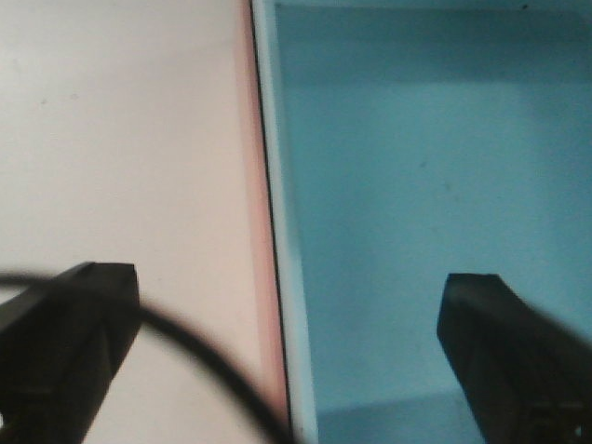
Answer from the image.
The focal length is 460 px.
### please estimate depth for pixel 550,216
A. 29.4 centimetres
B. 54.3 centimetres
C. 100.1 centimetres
A. 29.4 centimetres

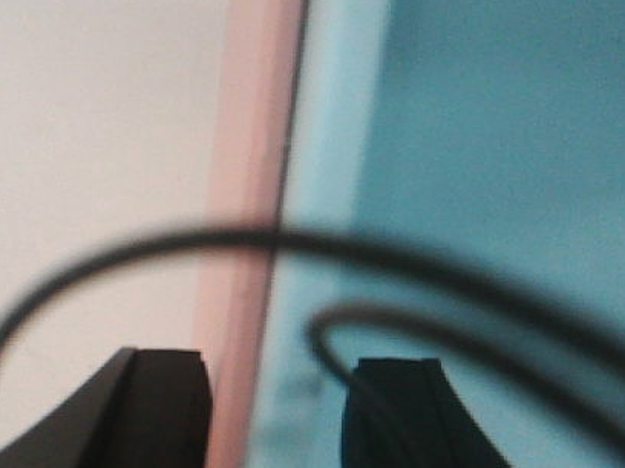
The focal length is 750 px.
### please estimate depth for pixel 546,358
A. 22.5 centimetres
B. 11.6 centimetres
A. 22.5 centimetres

